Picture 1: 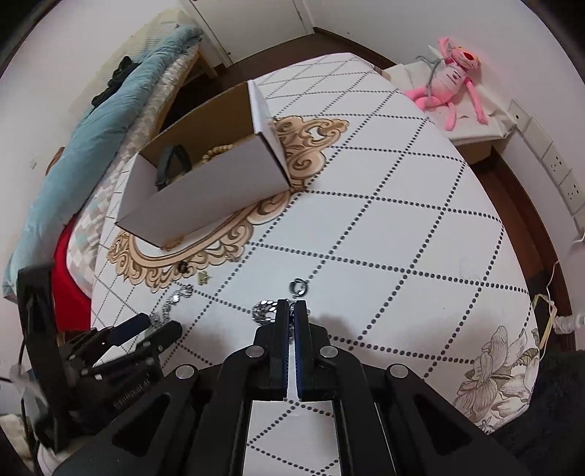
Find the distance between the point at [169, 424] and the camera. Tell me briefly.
Depth: 42 mm.
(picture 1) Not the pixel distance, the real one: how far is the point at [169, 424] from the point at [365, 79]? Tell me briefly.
About 370 mm, straight-line.
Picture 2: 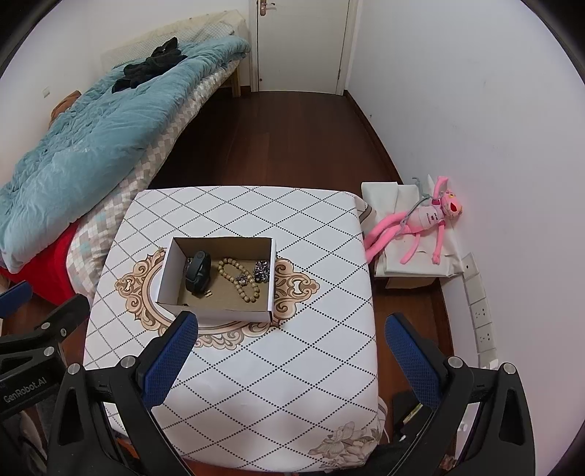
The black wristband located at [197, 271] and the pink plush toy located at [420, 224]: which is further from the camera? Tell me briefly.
Farther: the pink plush toy
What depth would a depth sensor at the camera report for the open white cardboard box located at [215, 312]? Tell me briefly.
It's 298 mm away.
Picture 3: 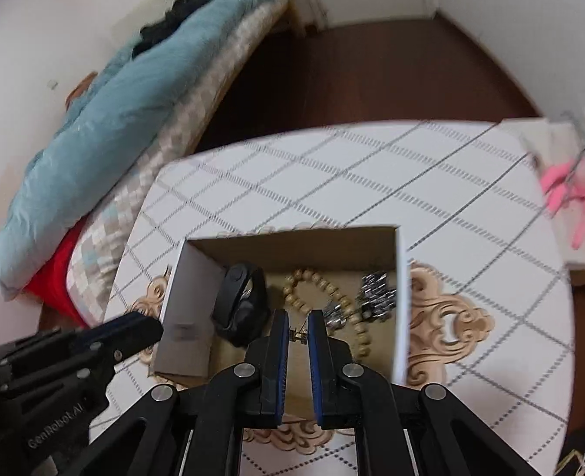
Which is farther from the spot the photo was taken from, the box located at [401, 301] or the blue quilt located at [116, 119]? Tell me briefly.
The blue quilt is the more distant one.
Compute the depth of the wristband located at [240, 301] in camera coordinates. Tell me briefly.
The wristband located at [240, 301] sits about 200 mm away.
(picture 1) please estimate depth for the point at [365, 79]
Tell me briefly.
Roughly 236 mm.
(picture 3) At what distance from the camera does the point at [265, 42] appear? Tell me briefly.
Estimated at 1741 mm.
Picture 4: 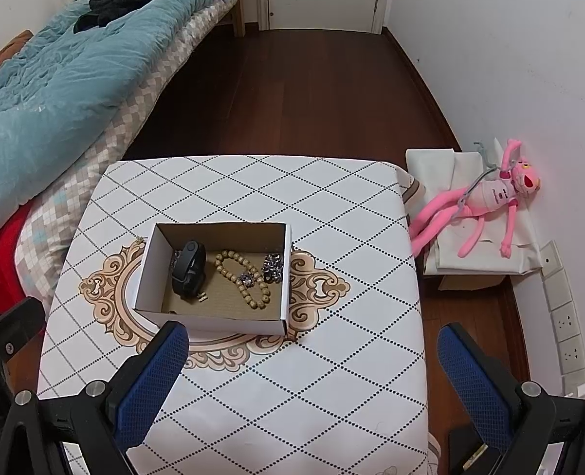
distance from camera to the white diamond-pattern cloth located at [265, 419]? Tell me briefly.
Close to 300 mm.
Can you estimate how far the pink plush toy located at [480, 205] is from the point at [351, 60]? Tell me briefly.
Close to 1306 mm.
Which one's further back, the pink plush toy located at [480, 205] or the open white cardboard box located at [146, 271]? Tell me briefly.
The pink plush toy is further away.
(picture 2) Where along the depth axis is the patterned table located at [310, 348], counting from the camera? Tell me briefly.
Depth: 331 mm.
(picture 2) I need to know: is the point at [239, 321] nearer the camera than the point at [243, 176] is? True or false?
True.
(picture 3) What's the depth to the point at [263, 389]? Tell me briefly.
It's about 72 mm away.
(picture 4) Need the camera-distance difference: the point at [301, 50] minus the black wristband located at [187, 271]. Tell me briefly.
By about 1286 mm.
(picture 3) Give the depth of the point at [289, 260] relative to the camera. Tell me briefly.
The depth is 220 mm.
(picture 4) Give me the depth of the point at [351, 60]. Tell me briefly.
The depth is 1560 mm.
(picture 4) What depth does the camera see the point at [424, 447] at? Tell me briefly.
Roughly 269 mm from the viewpoint.
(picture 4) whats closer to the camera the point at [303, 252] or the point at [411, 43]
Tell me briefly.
The point at [303, 252] is in front.
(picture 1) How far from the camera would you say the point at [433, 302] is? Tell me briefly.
The point at [433, 302] sits about 130 mm away.
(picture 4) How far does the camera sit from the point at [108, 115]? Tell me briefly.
The point at [108, 115] sits about 545 mm away.
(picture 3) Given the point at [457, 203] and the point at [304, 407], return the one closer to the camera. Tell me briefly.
The point at [304, 407], I think.
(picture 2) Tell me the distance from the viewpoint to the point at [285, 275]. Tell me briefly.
It's roughly 395 mm from the lens.
